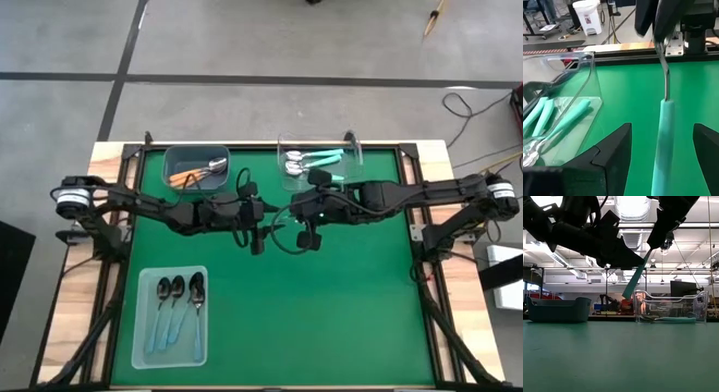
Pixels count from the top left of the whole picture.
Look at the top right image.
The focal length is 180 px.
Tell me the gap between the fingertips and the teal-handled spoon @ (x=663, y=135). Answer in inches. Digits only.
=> 0.2
